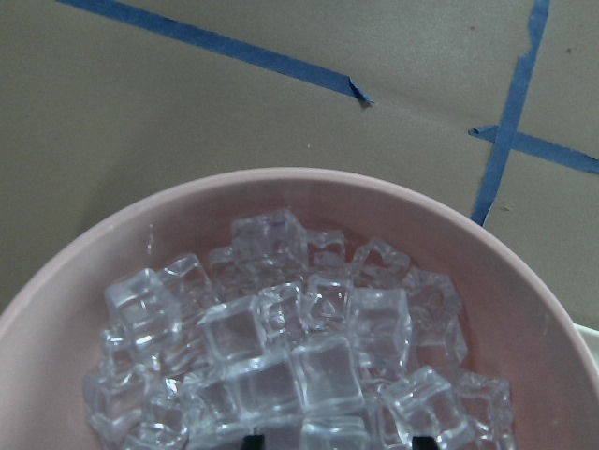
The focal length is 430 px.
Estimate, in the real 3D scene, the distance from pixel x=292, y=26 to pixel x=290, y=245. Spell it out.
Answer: thirteen centimetres
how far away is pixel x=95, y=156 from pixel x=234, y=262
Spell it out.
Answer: eleven centimetres
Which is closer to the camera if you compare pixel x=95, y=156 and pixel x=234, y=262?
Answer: pixel x=234, y=262
